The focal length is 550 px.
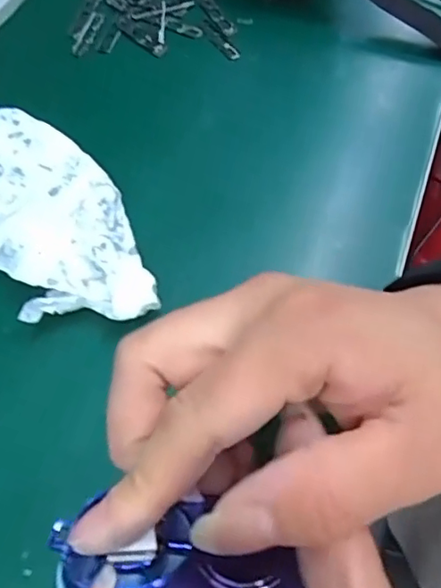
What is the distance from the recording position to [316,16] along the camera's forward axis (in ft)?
1.163

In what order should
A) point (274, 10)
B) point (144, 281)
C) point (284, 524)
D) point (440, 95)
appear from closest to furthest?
1. point (284, 524)
2. point (144, 281)
3. point (440, 95)
4. point (274, 10)

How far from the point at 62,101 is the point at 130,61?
0.051 metres

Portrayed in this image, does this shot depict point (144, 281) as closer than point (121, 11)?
Yes

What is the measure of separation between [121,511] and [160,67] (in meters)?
0.283

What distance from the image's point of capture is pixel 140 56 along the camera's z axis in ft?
1.160

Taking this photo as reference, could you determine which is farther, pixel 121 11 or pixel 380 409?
pixel 121 11

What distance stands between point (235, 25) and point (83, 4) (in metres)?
0.107

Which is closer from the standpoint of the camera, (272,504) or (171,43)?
(272,504)

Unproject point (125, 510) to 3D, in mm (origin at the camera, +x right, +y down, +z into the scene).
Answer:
(-24, 55, 154)

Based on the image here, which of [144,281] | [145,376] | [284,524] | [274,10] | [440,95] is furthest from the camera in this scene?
[274,10]

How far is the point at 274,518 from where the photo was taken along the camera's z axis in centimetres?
14.0

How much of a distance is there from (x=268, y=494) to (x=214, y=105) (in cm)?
26.5

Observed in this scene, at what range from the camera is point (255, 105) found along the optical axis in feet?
1.119

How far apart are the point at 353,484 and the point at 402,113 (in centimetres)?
26.4

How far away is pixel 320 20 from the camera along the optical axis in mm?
354

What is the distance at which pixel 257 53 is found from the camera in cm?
34.6

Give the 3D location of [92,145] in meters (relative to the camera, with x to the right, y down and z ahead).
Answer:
(-0.081, -0.095, 0.354)

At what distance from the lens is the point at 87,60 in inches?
13.92

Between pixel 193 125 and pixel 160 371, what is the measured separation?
22.4cm

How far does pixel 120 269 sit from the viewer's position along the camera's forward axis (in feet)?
0.879

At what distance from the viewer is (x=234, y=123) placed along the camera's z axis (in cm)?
34.4

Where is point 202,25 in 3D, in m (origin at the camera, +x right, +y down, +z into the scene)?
(-0.013, -0.182, 0.358)
